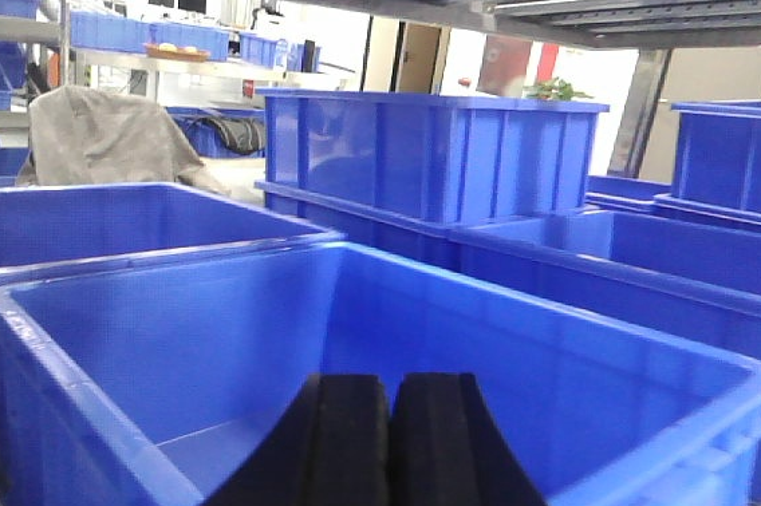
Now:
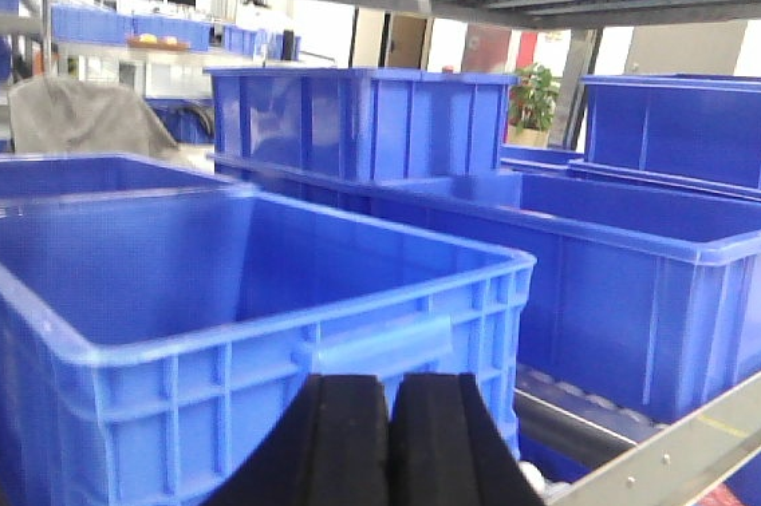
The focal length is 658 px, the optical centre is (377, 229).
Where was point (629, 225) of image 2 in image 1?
[747, 277]
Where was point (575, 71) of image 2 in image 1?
[640, 93]
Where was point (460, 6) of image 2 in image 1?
[524, 22]
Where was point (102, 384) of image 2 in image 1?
out of view
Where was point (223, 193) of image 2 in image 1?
[307, 243]
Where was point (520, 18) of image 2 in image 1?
[582, 35]
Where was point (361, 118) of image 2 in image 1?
[447, 151]
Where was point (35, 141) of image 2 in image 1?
[56, 155]
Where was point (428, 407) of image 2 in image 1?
on the gripper
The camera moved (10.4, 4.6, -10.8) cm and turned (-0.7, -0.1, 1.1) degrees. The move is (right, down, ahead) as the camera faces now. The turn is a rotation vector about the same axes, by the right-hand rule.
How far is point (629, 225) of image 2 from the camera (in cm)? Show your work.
Match in image 1: (747, 277)
Lens distortion: small
Corrected for the turn = (747, 277) rotated by (0.7, 0.1, -1.1) degrees = (749, 262)
Disparity in x = 749 - 629 = 120 px
Pixels from centre = 749 - 377 = 372 px
Depth = (focal length · move right - pixels from centre · move ahead) / disparity = (658 · 10.4 - 372 · (-10.8)) / 120 = (6843.2 - (-4017.6)) / 120 = 10860.8 / 120 = 90.5 cm
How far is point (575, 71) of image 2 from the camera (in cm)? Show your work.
Match in image 1: (640, 93)
Lens distortion: small
Corrected for the turn = (640, 93) rotated by (0.7, 0.1, -1.1) degrees = (639, 79)
Disparity in x = 639 - 575 = 64 px
Pixels from centre = 639 - 377 = 262 px
Depth = (focal length · move right - pixels from centre · move ahead) / disparity = (658 · 10.4 - 262 · (-10.8)) / 64 = (6843.2 - (-2829.6)) / 64 = 9672.8 / 64 = 151.1 cm
